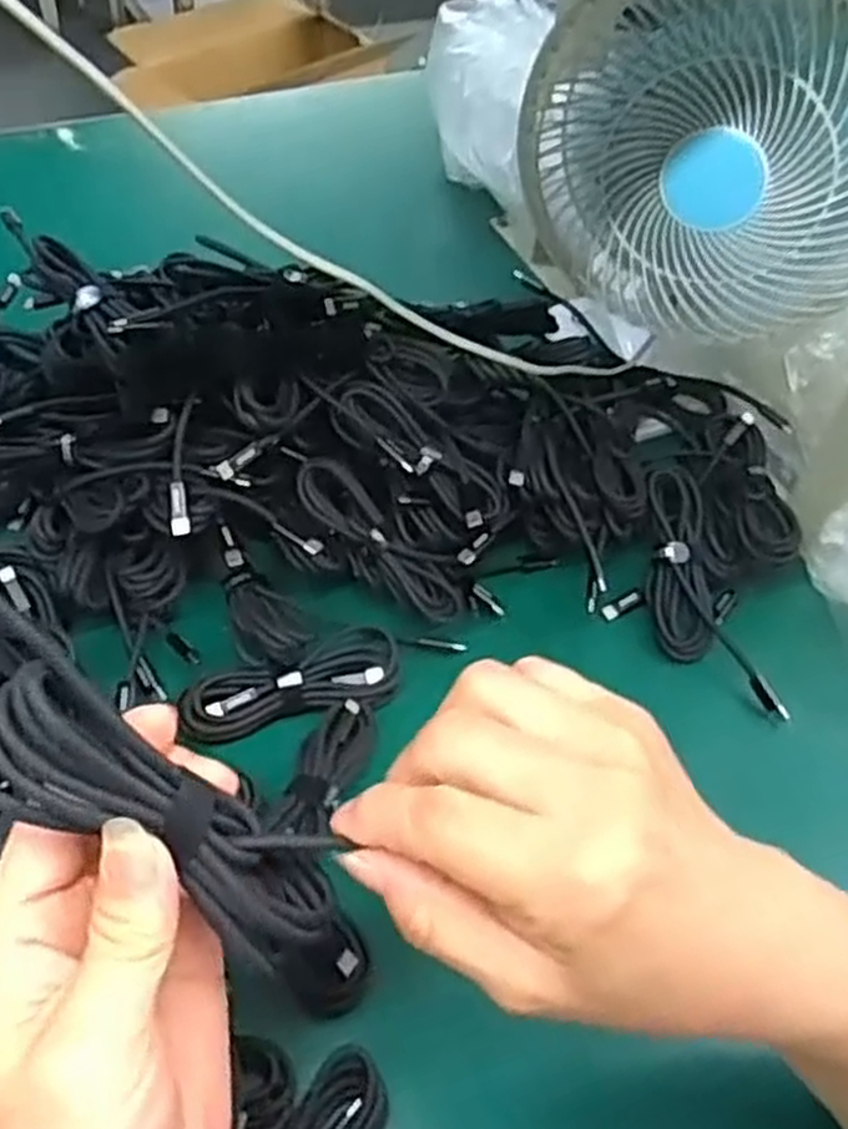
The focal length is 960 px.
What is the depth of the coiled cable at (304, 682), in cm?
48.8
